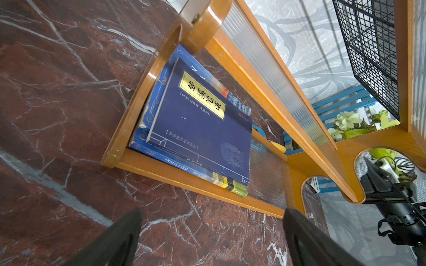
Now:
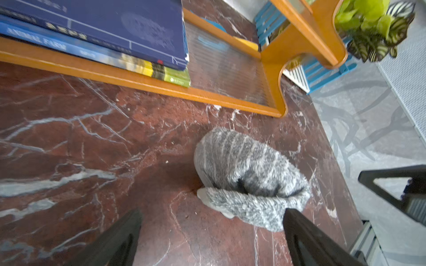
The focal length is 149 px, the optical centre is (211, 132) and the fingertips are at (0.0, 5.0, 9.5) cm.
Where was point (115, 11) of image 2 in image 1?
[218, 142]
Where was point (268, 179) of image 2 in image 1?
out of view
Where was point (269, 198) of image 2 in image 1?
out of view
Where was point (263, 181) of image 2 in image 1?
out of view
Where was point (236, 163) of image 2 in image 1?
out of view
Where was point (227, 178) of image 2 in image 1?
out of view
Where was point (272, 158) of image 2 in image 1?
out of view
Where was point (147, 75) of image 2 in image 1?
[222, 187]
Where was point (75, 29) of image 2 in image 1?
[200, 162]
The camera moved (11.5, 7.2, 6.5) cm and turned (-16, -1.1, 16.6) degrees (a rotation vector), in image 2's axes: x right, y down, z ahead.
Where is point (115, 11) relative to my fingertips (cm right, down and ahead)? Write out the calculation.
In image 1: (218, 142)
Lens distortion: small
Without the rotation = (218, 142) rotated by (16, 1.1, -16.6) degrees = (218, 98)
Parallax in x = 218 - 115 = 103 px
Pixels from centre = 218 - 211 = 7 px
Depth = (focal length * move right - pixels from centre * move ahead) / parallax = (149 * 11.5 - 7 * 6.5) / 103 = (1713.5 - 45.5) / 103 = 1668 / 103 = 16.2 cm
Right of the camera: about -10.6 cm
Down from the camera: about -12.4 cm
Offset = (right, down, depth) - fingertips = (-10.6, -12.4, 16.2) - (0.0, 5.0, 9.5) = (-10.6, -17.4, 6.7) cm
If I closed now, would that point be between the fingertips? no
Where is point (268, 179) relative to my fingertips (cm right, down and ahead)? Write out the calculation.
In image 1: out of view, so can't triangulate
Depth by eye: about 15.0 cm
Right of the camera: about 5.7 cm
Down from the camera: about 4.4 cm
Offset = (right, down, depth) - fingertips = (5.7, 4.4, 15.0) - (0.0, 5.0, 9.5) = (5.7, -0.6, 5.5) cm
If I closed now, would that point be between the fingertips? no
